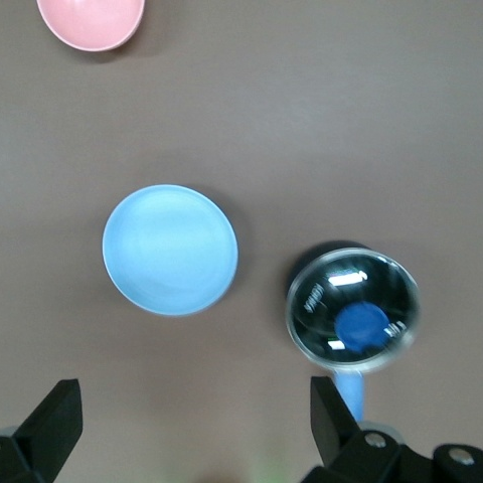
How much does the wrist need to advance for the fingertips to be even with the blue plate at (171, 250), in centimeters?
43.3
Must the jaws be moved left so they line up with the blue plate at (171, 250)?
Yes.
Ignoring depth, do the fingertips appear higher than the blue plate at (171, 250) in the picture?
No.
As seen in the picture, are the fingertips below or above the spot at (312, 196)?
Below.
